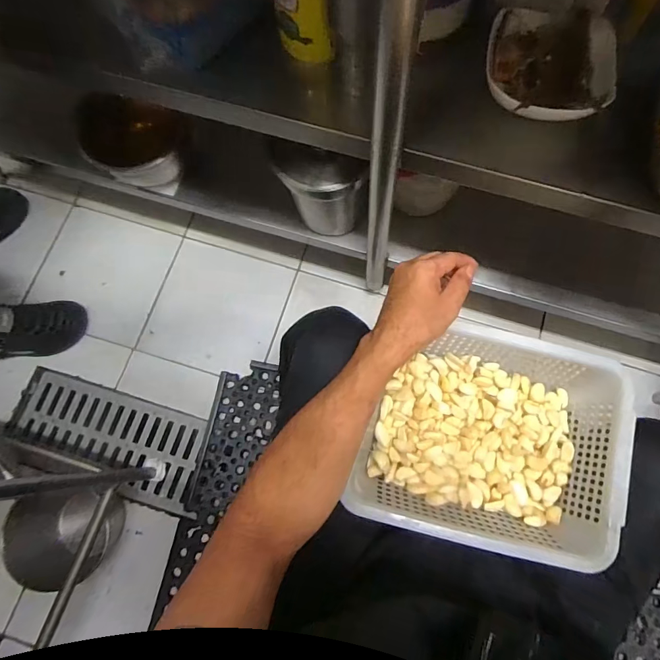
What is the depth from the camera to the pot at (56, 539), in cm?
80.1
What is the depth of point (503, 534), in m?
0.474
